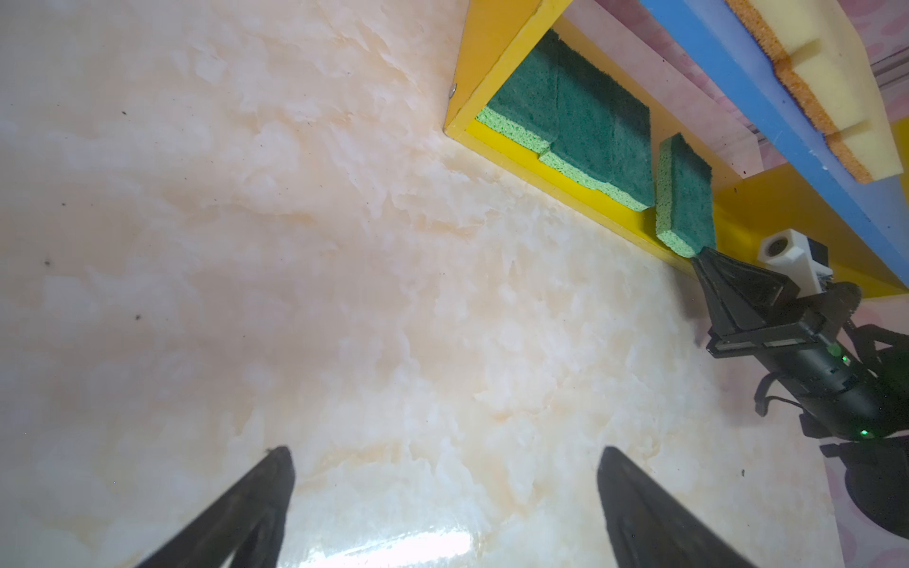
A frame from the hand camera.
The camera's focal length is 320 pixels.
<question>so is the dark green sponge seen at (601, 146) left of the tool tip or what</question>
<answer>No.</answer>
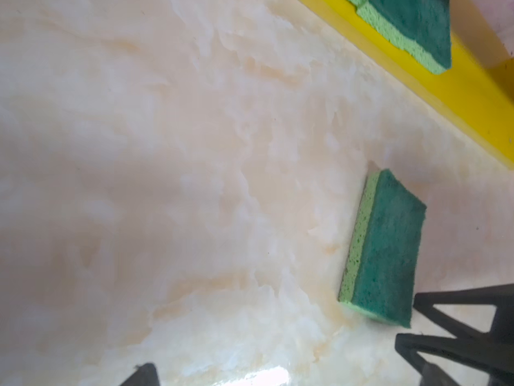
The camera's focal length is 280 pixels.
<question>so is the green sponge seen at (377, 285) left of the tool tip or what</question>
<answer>No.</answer>
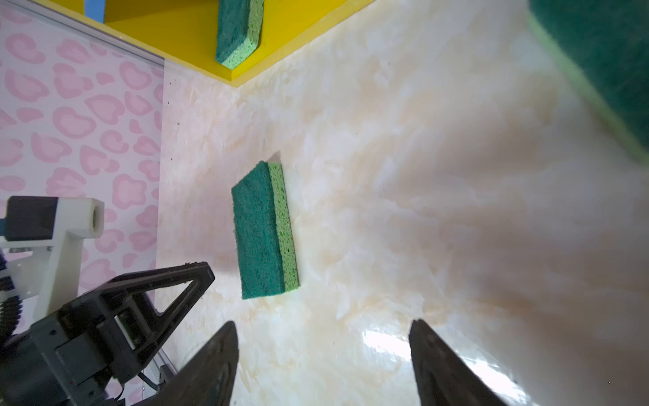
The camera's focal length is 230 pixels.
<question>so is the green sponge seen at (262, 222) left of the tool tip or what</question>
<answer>Yes.</answer>
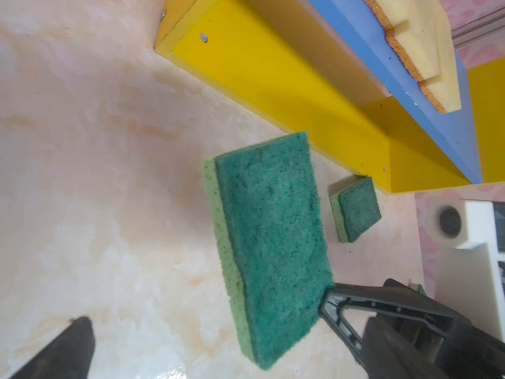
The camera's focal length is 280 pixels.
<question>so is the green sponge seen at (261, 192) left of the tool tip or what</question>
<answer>No.</answer>
